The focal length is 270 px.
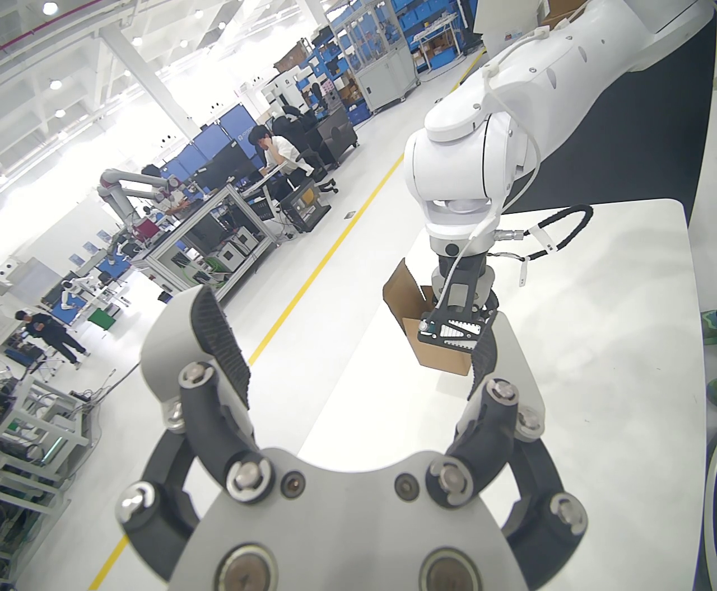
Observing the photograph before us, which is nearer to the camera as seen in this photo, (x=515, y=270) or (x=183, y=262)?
(x=515, y=270)

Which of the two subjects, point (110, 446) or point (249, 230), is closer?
point (110, 446)

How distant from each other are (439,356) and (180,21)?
944.5 cm

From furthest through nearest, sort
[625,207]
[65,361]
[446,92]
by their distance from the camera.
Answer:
[65,361], [446,92], [625,207]

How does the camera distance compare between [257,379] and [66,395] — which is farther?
[66,395]

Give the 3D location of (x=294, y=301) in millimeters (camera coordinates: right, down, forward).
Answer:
(-469, 30, 2318)

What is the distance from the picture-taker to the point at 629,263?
460 mm

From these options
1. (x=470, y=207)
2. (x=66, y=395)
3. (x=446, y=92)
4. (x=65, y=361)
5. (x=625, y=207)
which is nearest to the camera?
(x=470, y=207)

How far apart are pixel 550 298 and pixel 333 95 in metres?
8.459

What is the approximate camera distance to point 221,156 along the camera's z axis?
9.564ft

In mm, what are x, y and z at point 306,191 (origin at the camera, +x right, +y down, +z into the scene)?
(-510, -1271, 3146)

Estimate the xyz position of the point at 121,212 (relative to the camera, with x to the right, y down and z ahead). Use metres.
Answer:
(-2.425, -0.918, 2.722)

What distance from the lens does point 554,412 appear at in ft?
1.282

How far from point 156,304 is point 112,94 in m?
5.649

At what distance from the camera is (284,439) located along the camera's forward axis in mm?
1474

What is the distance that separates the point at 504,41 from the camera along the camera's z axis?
0.877m

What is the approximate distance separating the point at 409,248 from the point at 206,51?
26.865 feet

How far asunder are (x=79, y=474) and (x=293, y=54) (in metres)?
9.037

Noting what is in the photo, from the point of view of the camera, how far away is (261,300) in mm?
2646

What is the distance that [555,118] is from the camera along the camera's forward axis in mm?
259

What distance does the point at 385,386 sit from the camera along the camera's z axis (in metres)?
0.577

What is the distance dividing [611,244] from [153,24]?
903.7 cm

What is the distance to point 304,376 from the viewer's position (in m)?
1.699
